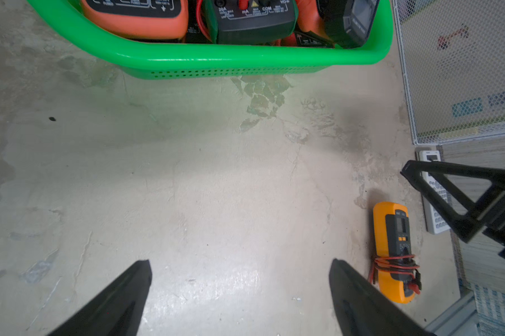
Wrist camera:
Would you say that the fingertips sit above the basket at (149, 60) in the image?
no
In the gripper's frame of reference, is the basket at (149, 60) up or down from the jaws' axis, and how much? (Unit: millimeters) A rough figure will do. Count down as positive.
-89
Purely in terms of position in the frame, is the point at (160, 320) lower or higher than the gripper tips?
lower
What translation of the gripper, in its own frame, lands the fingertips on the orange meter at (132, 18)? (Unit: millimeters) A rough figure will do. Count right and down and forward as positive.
-80, -114, 105
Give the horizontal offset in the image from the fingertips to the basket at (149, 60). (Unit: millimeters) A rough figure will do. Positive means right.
-60
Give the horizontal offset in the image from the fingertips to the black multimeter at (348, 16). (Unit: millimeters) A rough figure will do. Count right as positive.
102
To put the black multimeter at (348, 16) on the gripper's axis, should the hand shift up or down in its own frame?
up
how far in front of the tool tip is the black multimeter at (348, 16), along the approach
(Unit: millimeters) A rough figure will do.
159
